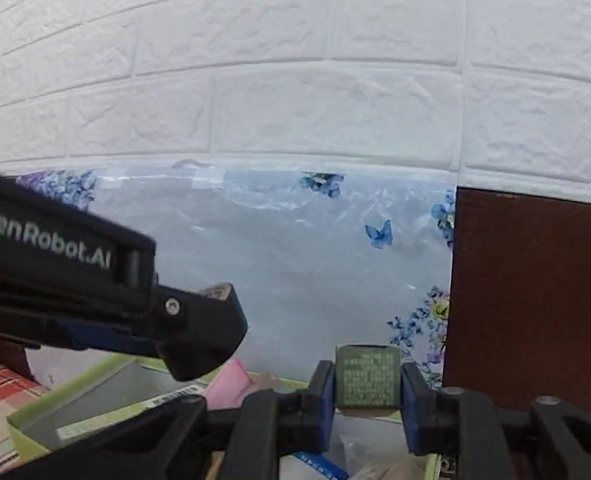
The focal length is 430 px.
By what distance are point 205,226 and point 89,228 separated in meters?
0.253

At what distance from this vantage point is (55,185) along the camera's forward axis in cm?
40.5

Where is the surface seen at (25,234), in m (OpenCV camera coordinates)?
(-0.053, -0.002, 0.073)

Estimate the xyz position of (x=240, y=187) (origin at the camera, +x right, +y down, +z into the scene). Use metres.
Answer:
(-0.042, -0.040, 0.323)

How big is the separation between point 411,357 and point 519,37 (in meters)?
0.246

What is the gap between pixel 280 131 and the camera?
0.333 metres

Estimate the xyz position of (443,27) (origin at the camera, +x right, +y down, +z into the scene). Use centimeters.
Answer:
(10.2, -15.8, 27.8)

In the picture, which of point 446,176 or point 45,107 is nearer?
point 446,176

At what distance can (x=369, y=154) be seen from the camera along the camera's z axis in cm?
31.0

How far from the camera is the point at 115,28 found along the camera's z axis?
38.5cm

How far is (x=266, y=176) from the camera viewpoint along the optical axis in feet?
1.048

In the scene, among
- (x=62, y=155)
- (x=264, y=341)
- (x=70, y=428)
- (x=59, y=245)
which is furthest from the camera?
(x=62, y=155)

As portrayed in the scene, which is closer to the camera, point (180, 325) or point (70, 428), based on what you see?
point (180, 325)

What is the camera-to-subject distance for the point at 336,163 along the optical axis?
31.9cm

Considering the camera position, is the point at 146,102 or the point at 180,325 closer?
the point at 180,325

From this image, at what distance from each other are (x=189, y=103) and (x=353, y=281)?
0.685 ft

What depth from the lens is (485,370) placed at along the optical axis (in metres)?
0.271

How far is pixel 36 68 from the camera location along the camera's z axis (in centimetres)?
43.9

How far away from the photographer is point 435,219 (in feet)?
0.897

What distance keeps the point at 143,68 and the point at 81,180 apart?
12.1 cm

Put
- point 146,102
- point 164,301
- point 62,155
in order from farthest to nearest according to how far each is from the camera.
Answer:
point 62,155
point 146,102
point 164,301

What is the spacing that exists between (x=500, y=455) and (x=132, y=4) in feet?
1.531
